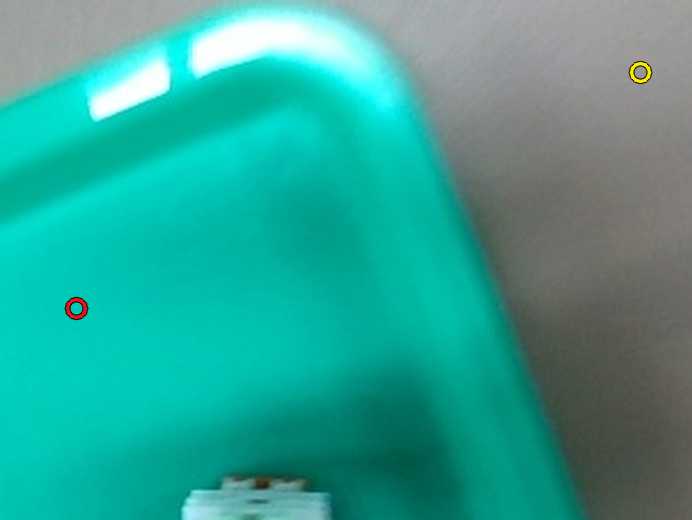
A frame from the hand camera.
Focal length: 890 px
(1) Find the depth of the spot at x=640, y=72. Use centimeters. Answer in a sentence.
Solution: Its depth is about 22.8 cm.
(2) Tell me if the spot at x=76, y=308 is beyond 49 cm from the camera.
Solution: Nope.
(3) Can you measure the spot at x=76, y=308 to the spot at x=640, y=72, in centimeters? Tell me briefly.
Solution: Roughly 16.3 cm.
